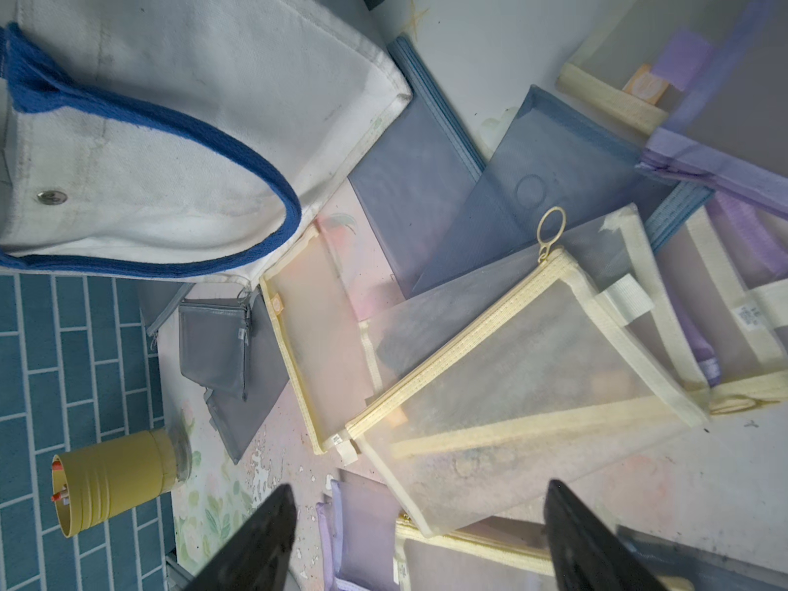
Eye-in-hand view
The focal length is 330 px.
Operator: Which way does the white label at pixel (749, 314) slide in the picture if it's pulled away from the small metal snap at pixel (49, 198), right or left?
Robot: right
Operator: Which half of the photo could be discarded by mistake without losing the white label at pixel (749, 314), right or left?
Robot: left
